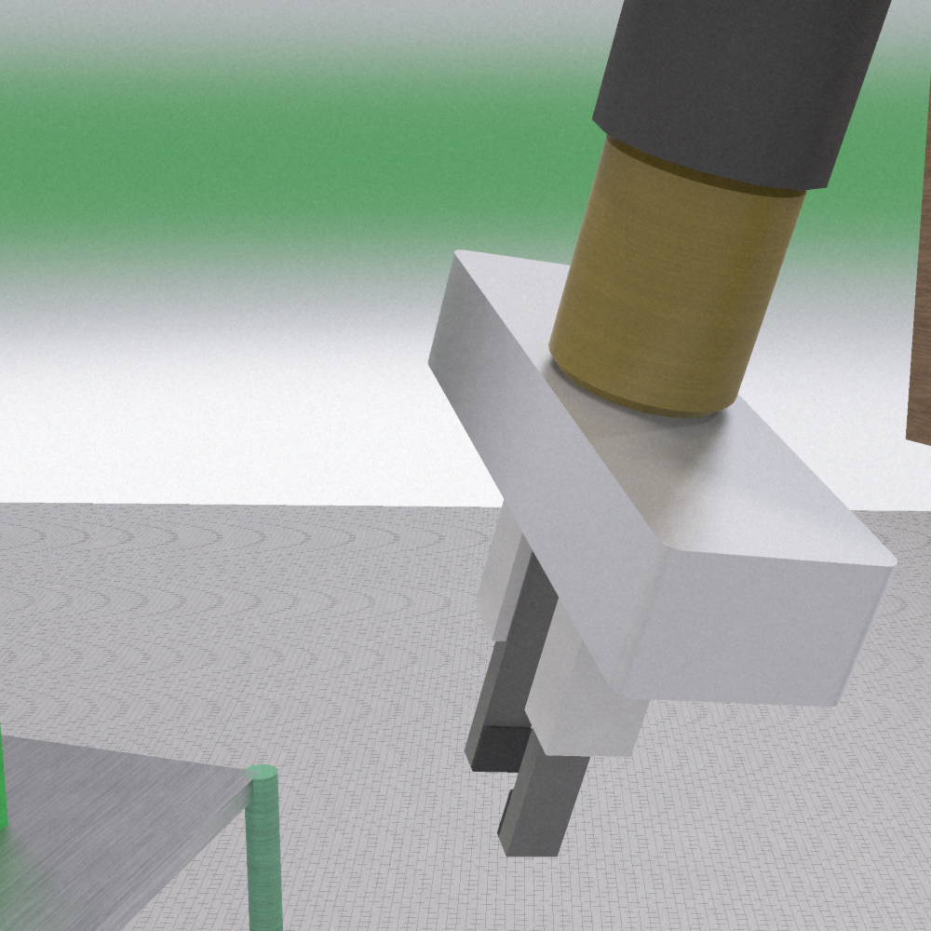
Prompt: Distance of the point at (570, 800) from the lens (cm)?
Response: 36.7 centimetres

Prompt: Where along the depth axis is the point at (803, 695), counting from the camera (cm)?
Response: 28.9 centimetres

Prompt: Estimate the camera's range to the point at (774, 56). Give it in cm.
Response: 28.2 centimetres

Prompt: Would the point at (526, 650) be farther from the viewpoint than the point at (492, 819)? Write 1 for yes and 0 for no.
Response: 0

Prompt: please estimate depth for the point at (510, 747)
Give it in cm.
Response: 39.8 centimetres

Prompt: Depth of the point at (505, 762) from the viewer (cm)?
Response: 40.0 centimetres

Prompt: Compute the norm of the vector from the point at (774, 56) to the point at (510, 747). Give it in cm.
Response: 20.0 centimetres

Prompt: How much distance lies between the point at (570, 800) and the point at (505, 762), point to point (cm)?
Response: 3.7 centimetres

